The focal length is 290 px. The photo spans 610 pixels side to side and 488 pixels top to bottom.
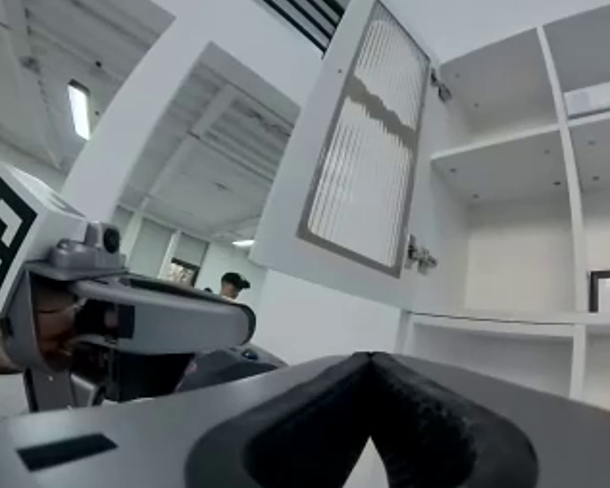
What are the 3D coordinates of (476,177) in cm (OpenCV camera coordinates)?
(36.7, -14.1, 54.3)

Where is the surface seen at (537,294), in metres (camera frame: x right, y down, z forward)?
(0.470, 0.121, 0.477)

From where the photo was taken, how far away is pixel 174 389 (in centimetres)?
19.7

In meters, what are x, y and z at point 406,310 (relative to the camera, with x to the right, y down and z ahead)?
(0.173, 0.120, 0.483)

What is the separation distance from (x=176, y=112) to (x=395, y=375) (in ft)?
9.041

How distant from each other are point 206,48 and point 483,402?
5.969 feet

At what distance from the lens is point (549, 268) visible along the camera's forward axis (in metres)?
0.470

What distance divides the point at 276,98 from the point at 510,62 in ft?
4.613

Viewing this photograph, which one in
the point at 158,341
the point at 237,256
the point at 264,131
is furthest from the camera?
the point at 237,256

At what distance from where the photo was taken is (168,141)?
286.0 cm

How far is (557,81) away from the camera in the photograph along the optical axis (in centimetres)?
34.1

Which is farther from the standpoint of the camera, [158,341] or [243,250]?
[243,250]

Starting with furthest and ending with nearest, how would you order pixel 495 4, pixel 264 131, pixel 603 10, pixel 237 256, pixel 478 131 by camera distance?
1. pixel 237 256
2. pixel 264 131
3. pixel 495 4
4. pixel 478 131
5. pixel 603 10

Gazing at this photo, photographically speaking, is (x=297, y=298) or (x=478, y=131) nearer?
(x=478, y=131)

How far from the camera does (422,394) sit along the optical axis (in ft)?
0.256

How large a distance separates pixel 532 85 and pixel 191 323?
0.876 metres

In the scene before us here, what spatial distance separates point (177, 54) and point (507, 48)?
1423mm

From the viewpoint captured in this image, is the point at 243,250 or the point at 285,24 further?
the point at 243,250

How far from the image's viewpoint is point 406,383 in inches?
3.39

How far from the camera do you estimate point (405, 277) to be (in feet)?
1.553

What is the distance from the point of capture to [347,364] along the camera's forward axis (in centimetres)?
10.5

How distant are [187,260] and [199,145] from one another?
12.830ft

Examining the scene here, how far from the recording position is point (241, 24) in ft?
4.660
